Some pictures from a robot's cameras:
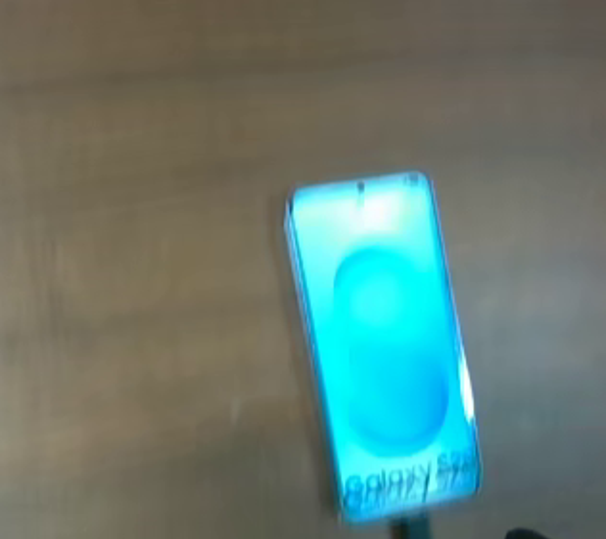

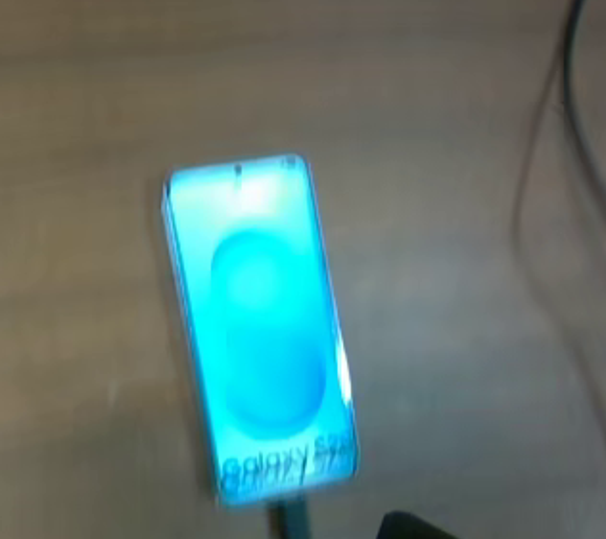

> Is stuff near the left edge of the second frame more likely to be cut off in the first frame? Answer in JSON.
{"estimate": "no"}
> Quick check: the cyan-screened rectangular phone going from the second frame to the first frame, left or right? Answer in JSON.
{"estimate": "right"}
